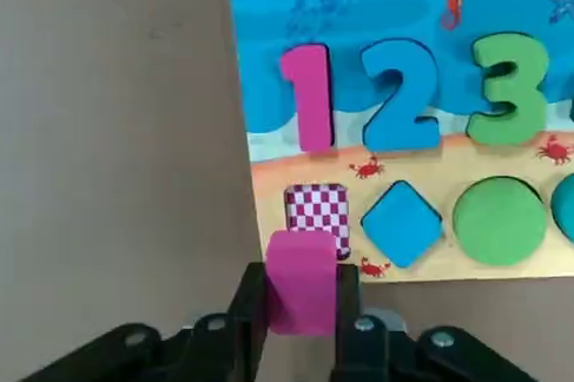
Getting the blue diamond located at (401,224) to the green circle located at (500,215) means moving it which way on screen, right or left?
Right.

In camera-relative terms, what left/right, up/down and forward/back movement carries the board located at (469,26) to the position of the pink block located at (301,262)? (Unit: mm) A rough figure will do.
Left 56 mm; down 75 mm; back 15 mm.

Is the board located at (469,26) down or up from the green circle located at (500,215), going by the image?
Up.

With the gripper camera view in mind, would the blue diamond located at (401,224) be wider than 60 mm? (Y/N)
N.

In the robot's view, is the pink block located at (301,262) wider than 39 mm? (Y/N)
N.

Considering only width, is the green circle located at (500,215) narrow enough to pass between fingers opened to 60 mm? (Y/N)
Y.

